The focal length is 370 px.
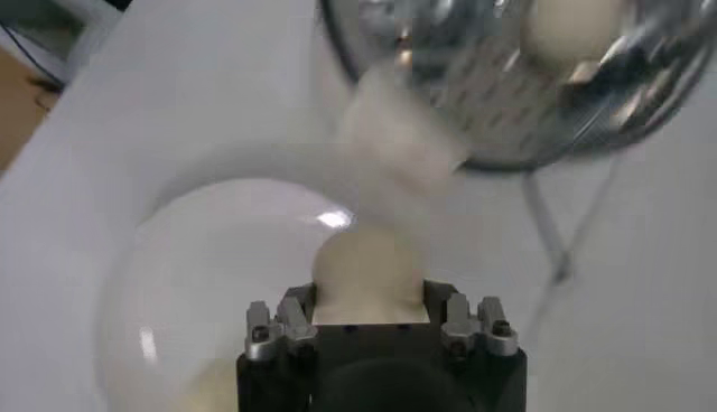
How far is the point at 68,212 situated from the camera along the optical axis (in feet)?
1.201

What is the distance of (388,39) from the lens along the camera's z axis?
28.4 centimetres

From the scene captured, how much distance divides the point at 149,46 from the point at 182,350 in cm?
32.0

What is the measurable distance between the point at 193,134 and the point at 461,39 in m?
0.282

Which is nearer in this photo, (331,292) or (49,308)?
(331,292)

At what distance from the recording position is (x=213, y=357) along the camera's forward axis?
39.1 centimetres

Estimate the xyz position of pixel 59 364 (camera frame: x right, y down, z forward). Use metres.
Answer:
(-0.299, 0.151, 0.363)

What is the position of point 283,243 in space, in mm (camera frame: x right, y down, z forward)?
(-84, 34, 402)

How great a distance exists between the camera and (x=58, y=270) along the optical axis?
364mm

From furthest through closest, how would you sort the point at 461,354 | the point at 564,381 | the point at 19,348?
the point at 564,381 > the point at 19,348 > the point at 461,354

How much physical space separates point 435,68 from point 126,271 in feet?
1.132

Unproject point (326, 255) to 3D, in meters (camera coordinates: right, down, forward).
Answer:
(-0.022, 0.027, 0.233)

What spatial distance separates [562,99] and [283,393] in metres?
0.310

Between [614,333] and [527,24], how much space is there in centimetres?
44.1

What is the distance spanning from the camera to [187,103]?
39.0 cm

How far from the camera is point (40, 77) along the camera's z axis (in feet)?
2.779

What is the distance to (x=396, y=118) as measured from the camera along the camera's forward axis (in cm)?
23.4

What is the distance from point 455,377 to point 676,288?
0.579m

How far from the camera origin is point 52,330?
1.187 feet

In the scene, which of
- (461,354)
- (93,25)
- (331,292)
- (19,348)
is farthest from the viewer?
(93,25)

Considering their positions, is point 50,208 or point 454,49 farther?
point 50,208

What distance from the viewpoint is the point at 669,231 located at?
527 millimetres
